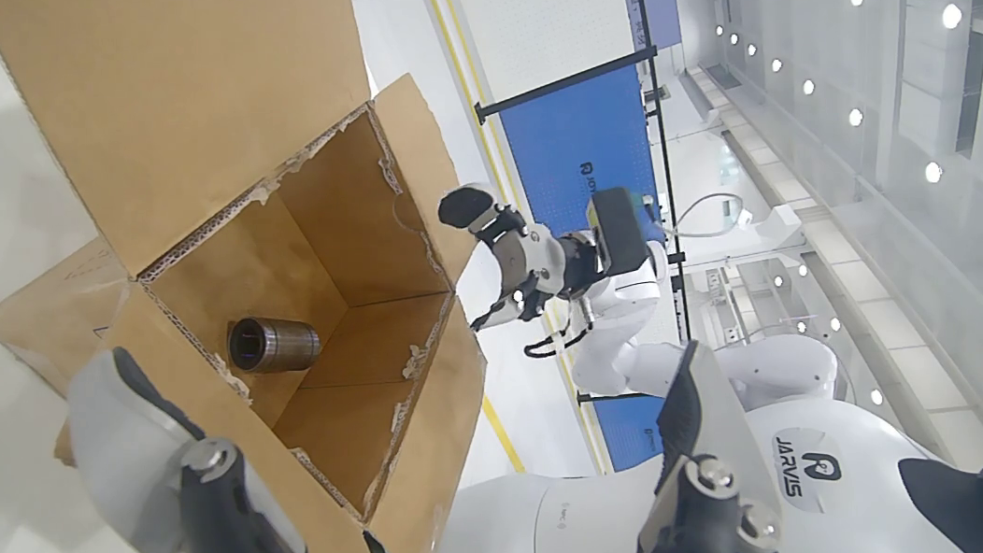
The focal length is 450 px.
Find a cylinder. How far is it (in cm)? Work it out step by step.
Pixel: (258, 344)
Edges: (228, 344), (320, 344)
Size in the image = 320 - 228 = 92 px
True size: about 8.5 cm
Distance = focal length * true size / size in the image = 450 * 8.5 / 92 = 41.6 cm
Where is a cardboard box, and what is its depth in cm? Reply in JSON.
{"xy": [195, 91], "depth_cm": 21.6}
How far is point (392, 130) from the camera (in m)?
0.45
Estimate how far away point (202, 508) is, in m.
0.07
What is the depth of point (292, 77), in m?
0.29
